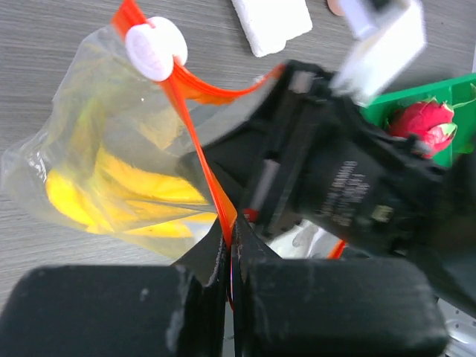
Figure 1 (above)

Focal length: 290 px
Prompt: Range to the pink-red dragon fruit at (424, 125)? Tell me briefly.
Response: 45.1 centimetres from the camera.

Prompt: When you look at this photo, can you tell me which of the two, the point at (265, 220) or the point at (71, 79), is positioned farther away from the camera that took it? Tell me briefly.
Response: The point at (71, 79), by depth.

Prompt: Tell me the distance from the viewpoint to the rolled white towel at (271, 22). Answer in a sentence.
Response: That's 33.3 centimetres.

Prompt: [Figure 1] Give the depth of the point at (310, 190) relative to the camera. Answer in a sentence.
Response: It's roughly 14.8 centimetres from the lens.

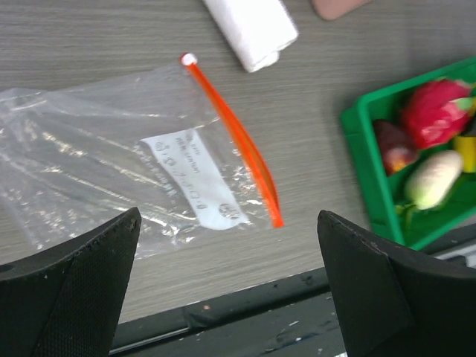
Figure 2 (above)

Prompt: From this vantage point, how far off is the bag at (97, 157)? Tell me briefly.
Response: Roughly 34.6 centimetres from the viewpoint.

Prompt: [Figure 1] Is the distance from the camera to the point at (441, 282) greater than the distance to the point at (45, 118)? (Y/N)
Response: N

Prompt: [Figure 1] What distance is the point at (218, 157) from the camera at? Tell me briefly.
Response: Depth: 19.7 centimetres.

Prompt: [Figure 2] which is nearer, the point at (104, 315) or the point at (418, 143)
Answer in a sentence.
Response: The nearer one is the point at (104, 315).

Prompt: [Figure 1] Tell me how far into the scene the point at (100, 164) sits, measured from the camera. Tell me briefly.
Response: About 32.0 centimetres from the camera.

